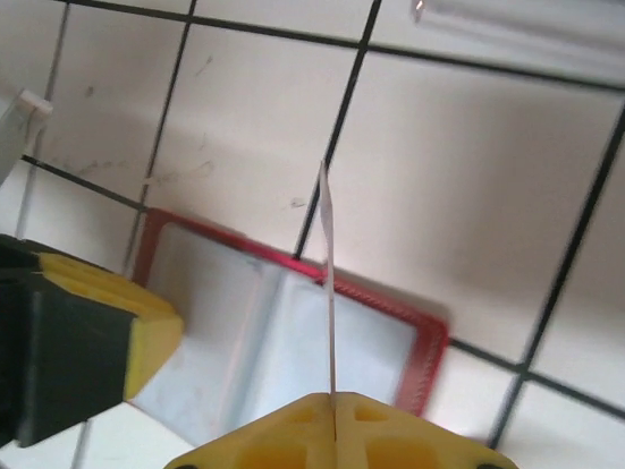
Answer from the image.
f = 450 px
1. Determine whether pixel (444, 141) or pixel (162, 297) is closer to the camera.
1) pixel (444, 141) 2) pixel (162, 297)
1
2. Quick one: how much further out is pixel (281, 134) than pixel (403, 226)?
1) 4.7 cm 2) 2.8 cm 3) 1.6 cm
2
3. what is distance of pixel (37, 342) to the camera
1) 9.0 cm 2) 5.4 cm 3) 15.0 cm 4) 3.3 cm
3
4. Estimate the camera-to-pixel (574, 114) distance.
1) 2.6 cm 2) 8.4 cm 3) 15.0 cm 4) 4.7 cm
3
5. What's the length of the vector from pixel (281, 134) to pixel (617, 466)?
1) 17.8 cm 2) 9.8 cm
1
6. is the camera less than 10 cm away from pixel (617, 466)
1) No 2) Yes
1
